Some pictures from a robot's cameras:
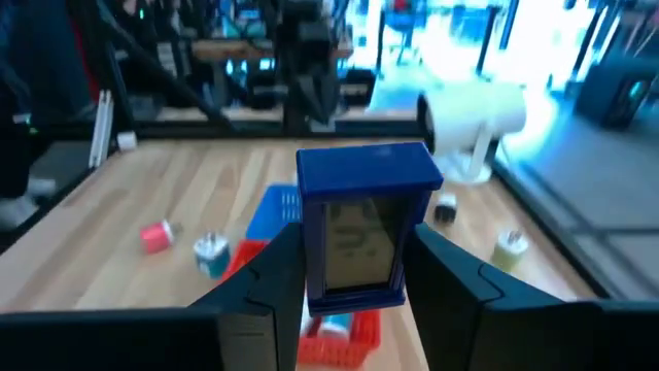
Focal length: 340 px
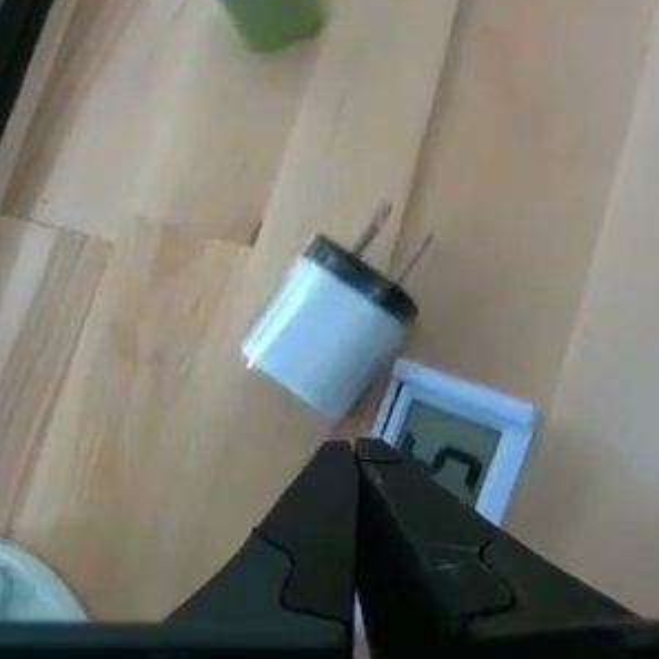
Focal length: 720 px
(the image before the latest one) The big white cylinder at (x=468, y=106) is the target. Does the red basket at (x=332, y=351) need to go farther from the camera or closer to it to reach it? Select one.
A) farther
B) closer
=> A)
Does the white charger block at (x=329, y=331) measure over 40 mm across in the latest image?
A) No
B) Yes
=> A)
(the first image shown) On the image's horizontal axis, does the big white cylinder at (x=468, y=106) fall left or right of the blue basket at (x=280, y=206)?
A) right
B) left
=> A)
